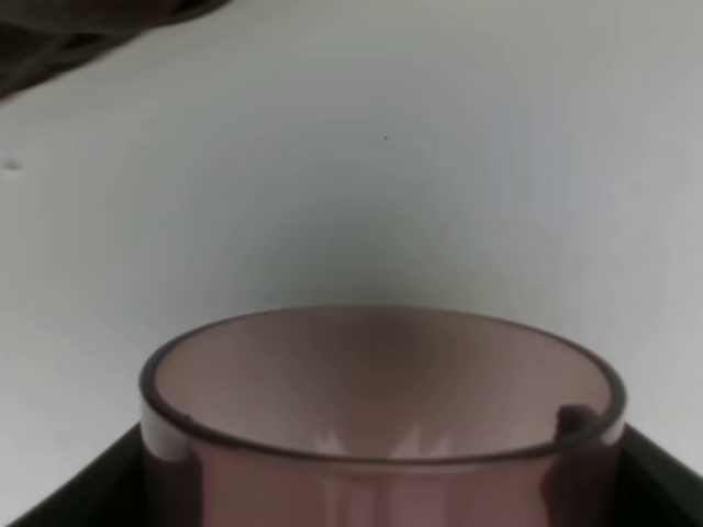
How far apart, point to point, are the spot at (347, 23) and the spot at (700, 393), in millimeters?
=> Looks like 97 mm.
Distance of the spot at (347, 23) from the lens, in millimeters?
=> 124 mm, roughly.
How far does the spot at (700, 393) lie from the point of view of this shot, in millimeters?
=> About 129 mm.
